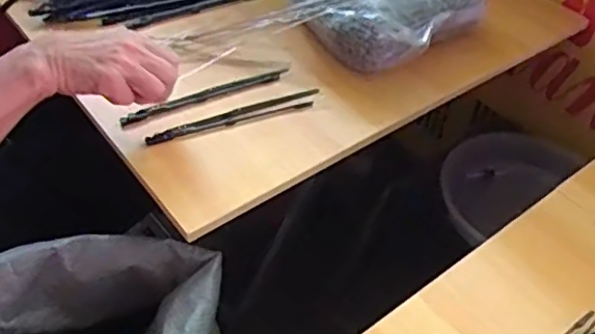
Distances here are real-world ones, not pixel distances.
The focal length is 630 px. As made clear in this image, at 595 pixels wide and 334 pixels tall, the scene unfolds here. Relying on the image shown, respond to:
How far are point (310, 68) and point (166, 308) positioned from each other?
0.988 ft

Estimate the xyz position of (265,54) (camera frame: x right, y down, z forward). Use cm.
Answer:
(-3.7, -12.8, 70.8)

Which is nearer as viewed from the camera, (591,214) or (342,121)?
(591,214)

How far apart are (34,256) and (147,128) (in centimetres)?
16.6

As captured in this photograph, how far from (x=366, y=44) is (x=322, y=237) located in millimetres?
355

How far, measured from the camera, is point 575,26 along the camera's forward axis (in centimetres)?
81.5

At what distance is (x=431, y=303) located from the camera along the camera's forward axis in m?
0.497

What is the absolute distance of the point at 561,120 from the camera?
92.5cm

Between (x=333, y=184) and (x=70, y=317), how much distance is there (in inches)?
16.09

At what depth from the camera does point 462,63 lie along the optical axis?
2.461 feet

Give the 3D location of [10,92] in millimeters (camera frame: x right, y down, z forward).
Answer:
(-238, -62, 517)

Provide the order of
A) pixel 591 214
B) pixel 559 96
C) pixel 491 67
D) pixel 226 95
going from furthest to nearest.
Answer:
pixel 559 96 → pixel 491 67 → pixel 226 95 → pixel 591 214

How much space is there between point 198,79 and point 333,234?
0.376 metres

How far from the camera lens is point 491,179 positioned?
0.894m

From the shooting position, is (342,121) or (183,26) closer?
(342,121)

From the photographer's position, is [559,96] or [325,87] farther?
[559,96]

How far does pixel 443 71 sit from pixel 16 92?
0.468 metres

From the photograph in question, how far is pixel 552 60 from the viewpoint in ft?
2.922

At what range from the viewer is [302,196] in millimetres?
915

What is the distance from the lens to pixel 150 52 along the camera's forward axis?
22.91 inches

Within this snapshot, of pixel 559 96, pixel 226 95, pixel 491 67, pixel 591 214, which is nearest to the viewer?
pixel 591 214

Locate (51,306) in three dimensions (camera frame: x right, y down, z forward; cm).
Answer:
(-25.1, 14.2, 63.9)

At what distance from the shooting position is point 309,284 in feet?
3.093
